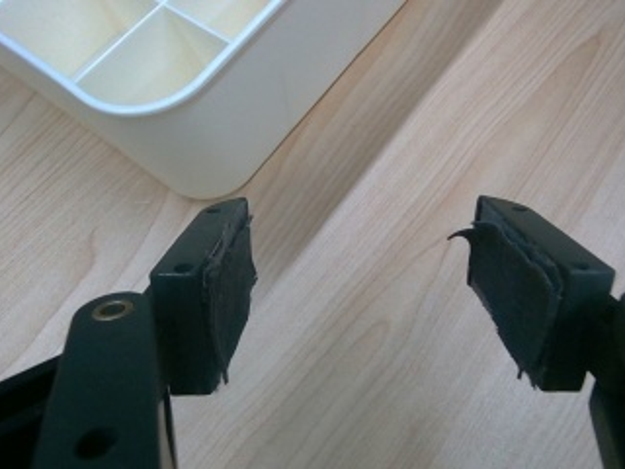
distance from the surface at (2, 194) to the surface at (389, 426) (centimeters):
21.1
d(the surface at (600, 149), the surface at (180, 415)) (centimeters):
22.1
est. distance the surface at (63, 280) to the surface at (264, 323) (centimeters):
9.5
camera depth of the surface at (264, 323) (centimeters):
17.9
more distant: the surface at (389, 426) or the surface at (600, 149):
surface at (600, 149)
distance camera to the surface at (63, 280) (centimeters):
19.5
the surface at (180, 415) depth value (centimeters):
16.9
